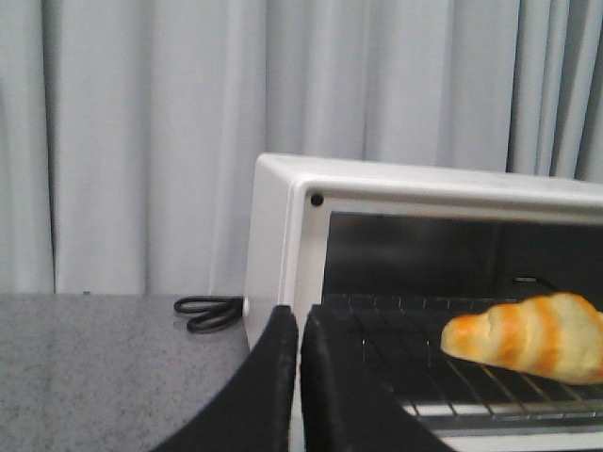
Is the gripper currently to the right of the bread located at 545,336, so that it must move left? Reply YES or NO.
NO
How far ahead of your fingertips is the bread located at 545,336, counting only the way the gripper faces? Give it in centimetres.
15.8 cm
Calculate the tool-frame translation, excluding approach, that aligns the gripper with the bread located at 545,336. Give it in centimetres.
right: 16.1 cm, then down: 11.5 cm
